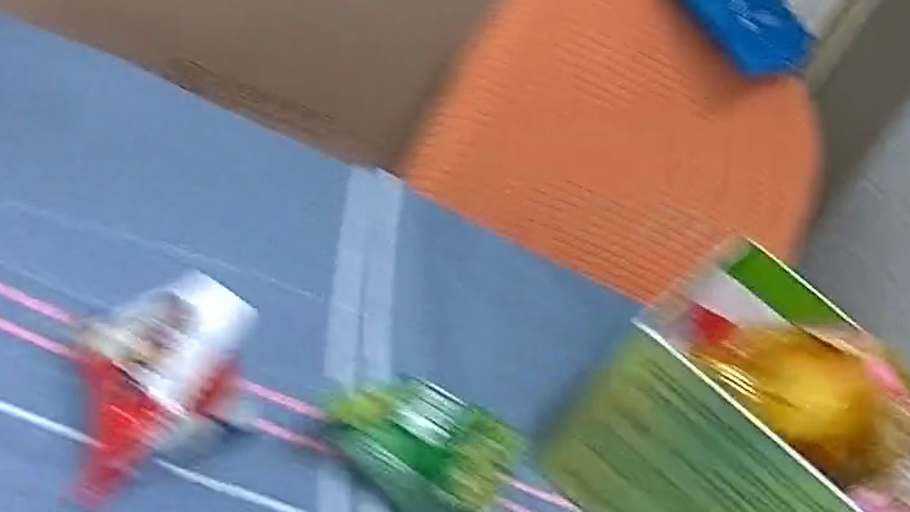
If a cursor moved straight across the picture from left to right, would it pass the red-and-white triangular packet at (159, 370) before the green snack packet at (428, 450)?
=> Yes.
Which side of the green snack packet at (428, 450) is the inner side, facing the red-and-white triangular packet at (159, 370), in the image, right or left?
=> Left.
